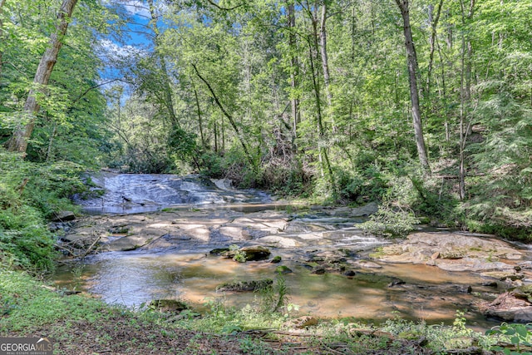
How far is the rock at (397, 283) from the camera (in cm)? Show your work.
Edge pixels: (387, 285), (405, 282)
Real size ≈ 36.2 cm
Size in pixels = √((405 - 387)² + (285 - 282)²) = 18 px
Focal length ≈ 300 px
Distance = focal length · real size / size in pixels = 300 · 36.2 / 18 = 603.3 cm
